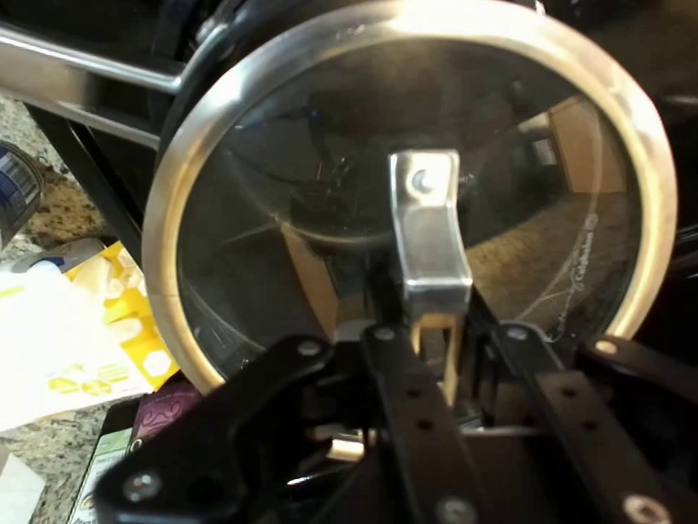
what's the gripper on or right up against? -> the metal handle of a lid
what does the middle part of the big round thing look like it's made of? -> it looks like clear glass.
In this image, which is closer: the spot at (73, 346) or the lid @ (411, 189)? -> the lid @ (411, 189)
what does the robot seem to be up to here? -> handling a lid on some cookware
how far apart the spot at (408, 201) and the spot at (454, 485)
I need it in inches. -> roughly 3.9 in
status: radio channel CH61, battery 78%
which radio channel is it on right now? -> CH61
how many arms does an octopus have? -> eight
